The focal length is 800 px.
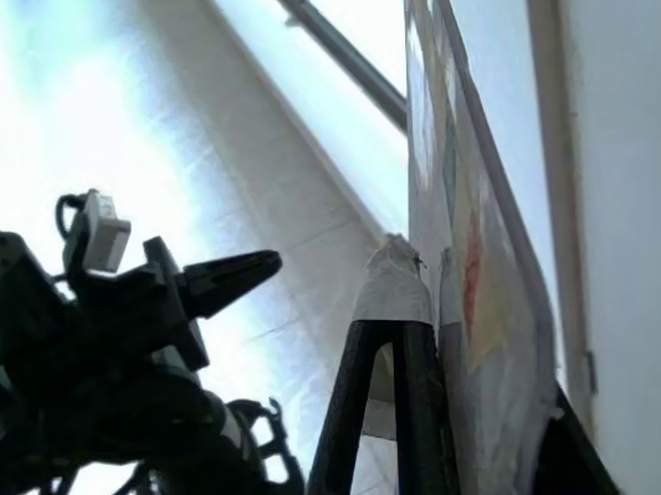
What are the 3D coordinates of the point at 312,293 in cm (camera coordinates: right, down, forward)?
(-4.9, 13.1, 226.6)

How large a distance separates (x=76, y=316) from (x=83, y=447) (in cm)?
9.8

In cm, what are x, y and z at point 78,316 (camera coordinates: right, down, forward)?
(-17.1, 4.8, 54.8)

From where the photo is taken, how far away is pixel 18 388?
0.55 metres

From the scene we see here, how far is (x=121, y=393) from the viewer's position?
22.21 inches

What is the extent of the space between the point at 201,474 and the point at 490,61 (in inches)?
24.79

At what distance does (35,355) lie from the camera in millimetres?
543

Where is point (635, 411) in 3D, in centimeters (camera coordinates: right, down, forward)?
(42.0, 22.5, 106.7)

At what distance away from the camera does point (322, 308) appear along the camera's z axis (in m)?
2.21

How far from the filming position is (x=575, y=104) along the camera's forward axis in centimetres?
85.8

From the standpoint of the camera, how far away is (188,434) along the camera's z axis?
60.6cm

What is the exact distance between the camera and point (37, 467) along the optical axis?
0.57 m

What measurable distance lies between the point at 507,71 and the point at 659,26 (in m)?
0.30

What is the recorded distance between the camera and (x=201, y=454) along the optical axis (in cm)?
62.3

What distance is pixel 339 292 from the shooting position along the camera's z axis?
2216mm

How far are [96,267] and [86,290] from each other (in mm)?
19
